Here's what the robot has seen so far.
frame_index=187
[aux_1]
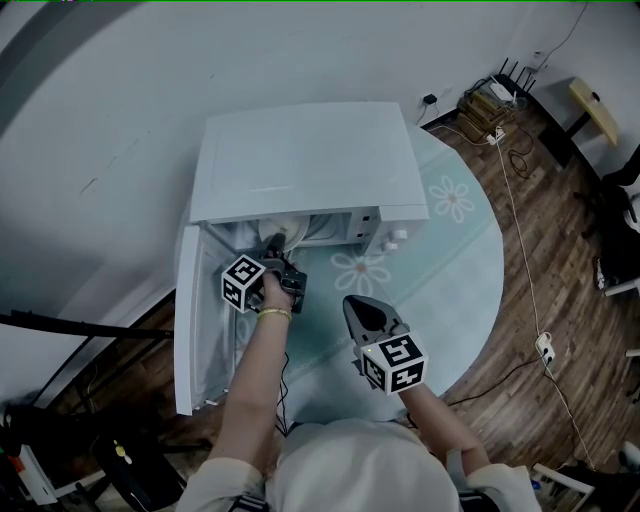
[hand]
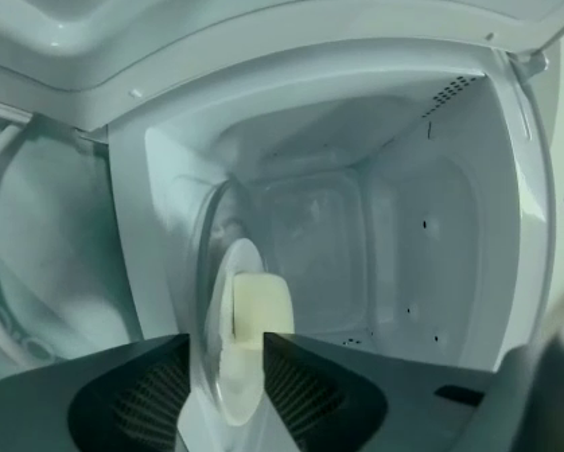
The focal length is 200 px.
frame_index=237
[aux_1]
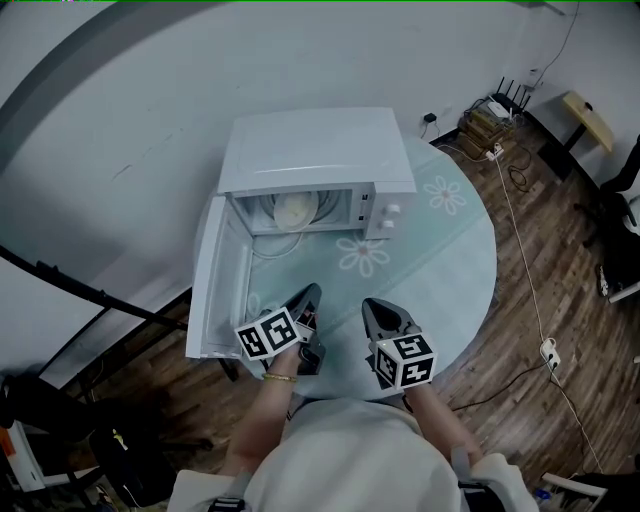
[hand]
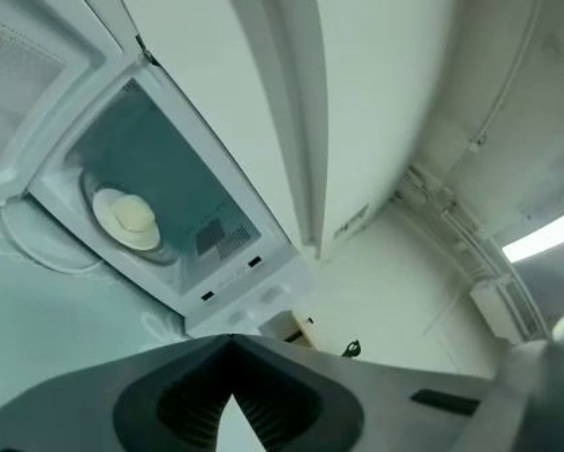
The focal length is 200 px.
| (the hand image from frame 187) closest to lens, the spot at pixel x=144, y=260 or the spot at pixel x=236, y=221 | spot at pixel x=144, y=260 |
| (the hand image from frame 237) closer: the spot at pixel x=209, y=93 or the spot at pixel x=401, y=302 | spot at pixel x=209, y=93 |
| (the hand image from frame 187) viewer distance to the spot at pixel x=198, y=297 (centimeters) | 11.5 |
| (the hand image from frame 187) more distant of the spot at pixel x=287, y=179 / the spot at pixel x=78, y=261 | spot at pixel x=287, y=179 |
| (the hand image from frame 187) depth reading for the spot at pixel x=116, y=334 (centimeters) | 9.1 |
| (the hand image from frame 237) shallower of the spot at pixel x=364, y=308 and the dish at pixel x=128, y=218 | dish at pixel x=128, y=218 |
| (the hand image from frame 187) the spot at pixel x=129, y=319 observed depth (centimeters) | 10.5 |
